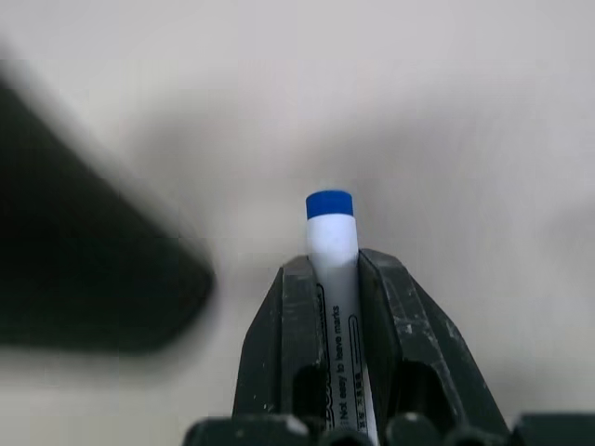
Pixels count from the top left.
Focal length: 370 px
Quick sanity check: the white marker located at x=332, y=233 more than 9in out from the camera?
No.
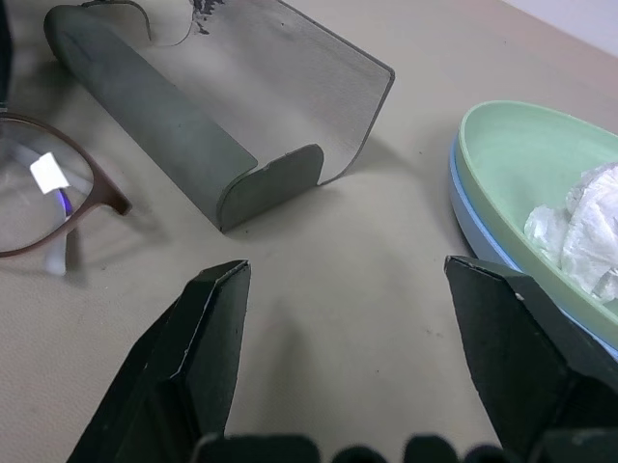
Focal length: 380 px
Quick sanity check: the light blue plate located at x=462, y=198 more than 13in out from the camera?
No.
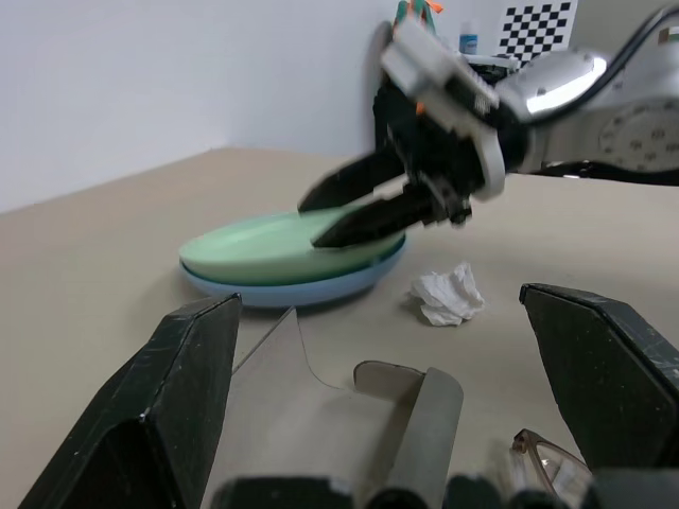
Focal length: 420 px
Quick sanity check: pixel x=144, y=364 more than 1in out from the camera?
Yes.
